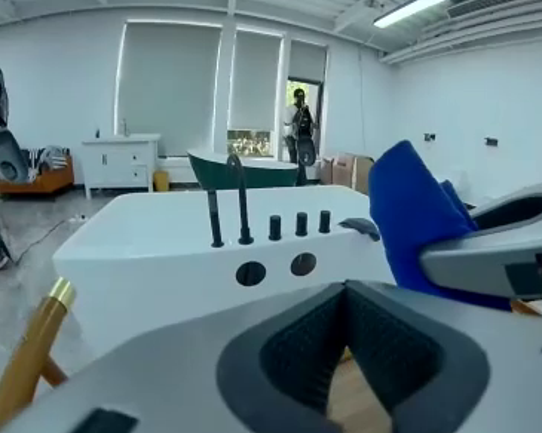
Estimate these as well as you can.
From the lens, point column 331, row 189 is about 1.5 m away.
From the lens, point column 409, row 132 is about 3.3 m away.
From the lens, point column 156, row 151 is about 3.2 m away.
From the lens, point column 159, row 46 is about 2.8 m away.
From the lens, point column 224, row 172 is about 2.2 m away.
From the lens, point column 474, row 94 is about 2.0 m away.
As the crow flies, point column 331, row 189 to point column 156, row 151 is 2.8 m.
